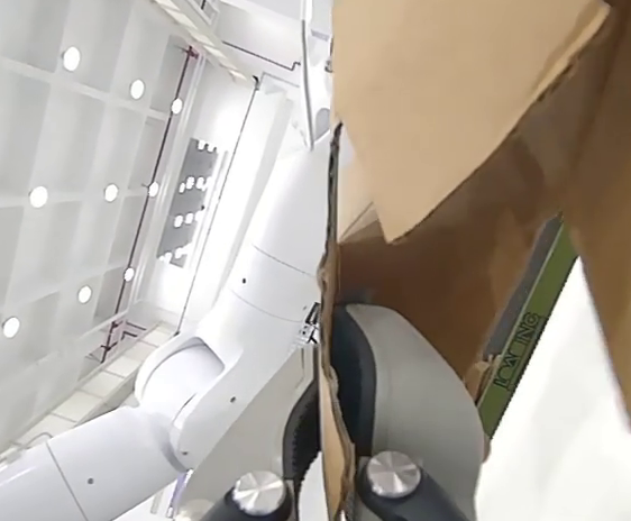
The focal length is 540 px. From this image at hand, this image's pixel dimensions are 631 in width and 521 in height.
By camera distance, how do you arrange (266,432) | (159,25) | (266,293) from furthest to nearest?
(159,25), (266,293), (266,432)

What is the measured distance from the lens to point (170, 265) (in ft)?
21.870

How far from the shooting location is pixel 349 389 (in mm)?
110

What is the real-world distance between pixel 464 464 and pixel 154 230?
22.546 ft

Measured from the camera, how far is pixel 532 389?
55.8cm

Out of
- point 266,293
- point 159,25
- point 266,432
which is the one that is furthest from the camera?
point 159,25

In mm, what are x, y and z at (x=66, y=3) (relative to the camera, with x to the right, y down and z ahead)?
(-2091, -2153, 4860)

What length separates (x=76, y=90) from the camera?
521.1 centimetres

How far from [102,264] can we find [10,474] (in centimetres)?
610.7

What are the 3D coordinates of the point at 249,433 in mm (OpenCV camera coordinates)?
(-13, 32, 99)

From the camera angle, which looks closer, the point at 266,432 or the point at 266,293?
the point at 266,432

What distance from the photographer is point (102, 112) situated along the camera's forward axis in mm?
5605

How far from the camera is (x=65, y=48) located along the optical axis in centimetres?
498.4

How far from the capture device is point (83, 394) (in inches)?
247.61

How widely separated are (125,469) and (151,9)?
6281 mm

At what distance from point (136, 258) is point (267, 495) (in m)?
6.931

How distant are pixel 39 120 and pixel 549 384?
5.278m

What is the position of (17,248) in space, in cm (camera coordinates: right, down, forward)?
(-270.3, -11.8, 502.8)

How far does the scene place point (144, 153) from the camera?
6.433 m

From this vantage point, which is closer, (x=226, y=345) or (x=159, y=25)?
(x=226, y=345)

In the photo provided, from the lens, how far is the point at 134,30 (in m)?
5.729

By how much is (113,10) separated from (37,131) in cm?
139.5
